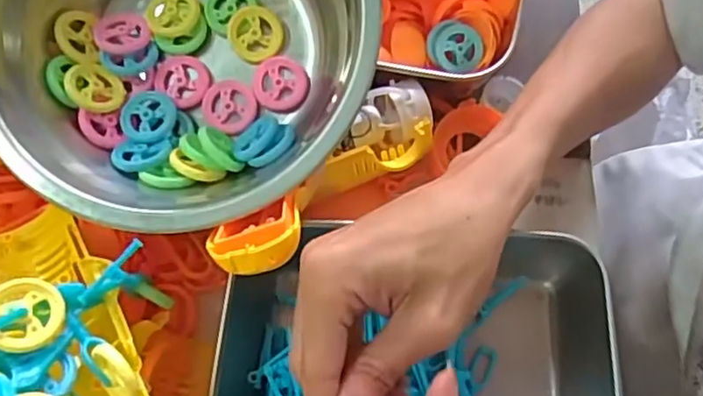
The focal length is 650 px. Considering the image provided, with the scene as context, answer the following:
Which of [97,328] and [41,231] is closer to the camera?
[97,328]

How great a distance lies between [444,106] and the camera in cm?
41.3

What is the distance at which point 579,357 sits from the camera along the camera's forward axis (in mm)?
352

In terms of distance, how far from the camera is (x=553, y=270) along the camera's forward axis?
0.362 m

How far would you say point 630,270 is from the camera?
467 mm

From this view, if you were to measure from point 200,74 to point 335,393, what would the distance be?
0.661 ft

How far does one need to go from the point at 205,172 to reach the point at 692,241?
13.15 inches

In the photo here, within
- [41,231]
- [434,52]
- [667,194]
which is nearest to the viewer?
[41,231]

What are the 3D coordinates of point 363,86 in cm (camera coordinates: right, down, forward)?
(0.6, -5.4, 31.4)

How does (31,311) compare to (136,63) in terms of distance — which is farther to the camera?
(136,63)

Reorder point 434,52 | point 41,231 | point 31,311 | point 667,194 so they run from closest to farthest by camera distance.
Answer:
point 31,311 → point 41,231 → point 434,52 → point 667,194

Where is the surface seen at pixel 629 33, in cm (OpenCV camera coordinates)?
(16.1, -9.5, 36.1)

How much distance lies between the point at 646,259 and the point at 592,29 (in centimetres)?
19.3

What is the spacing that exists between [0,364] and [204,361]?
11.1cm

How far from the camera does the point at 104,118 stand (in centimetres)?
35.9

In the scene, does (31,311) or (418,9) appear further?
(418,9)

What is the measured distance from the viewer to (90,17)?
366mm

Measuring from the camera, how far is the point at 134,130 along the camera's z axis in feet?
1.176

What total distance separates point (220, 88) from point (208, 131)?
2.9 cm

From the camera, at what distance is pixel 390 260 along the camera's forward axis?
25.3 centimetres

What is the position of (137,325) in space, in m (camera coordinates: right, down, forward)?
(-0.101, 0.060, 0.319)

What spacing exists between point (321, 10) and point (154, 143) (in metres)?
0.115

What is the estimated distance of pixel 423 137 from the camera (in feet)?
1.159
